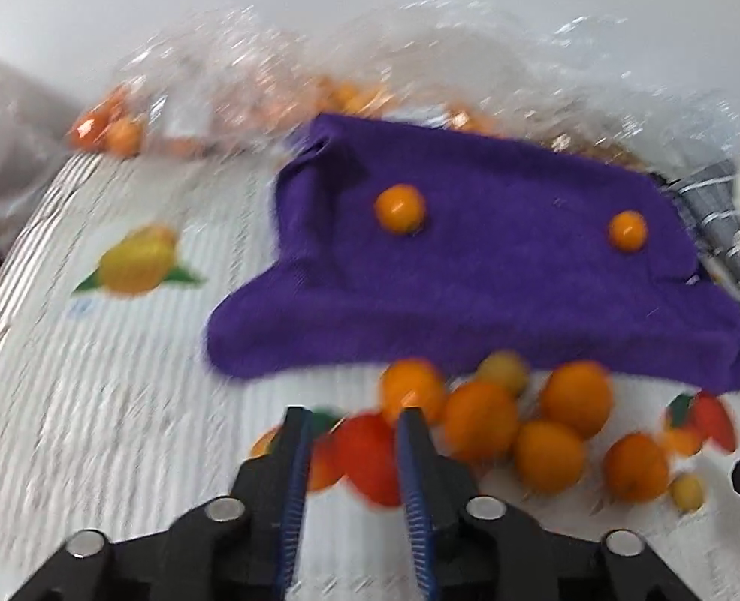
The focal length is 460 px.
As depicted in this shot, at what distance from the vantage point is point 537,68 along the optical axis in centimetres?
39.0

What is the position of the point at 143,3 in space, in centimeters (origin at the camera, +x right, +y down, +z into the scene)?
(-23.3, -31.2, 36.6)

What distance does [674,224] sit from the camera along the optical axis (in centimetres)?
34.8

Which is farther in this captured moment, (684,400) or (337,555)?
(684,400)

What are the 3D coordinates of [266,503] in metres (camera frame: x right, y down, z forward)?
(-0.019, 0.038, 0.079)

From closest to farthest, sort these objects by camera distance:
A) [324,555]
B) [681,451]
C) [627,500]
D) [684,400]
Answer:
1. [324,555]
2. [627,500]
3. [681,451]
4. [684,400]

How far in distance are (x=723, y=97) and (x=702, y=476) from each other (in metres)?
0.422

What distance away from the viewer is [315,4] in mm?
387

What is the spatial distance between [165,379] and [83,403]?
4.9 cm

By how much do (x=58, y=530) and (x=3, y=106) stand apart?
40.9 centimetres

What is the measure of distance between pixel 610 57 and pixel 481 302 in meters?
0.303

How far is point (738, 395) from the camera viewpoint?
0.886 ft

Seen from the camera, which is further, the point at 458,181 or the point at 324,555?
the point at 458,181

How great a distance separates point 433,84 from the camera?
0.376 m

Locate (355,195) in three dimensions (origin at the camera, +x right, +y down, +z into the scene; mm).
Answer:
(-10, -79, 341)

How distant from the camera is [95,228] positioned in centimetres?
28.8

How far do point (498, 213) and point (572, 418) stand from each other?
0.190 m

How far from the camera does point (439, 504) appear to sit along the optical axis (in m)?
0.079

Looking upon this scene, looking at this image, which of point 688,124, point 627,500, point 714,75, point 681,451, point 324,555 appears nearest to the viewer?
point 324,555

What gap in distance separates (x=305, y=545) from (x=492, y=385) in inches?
4.56

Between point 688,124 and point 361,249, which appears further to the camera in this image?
point 688,124

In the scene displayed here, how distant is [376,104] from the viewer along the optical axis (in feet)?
1.201

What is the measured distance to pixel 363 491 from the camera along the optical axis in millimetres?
203
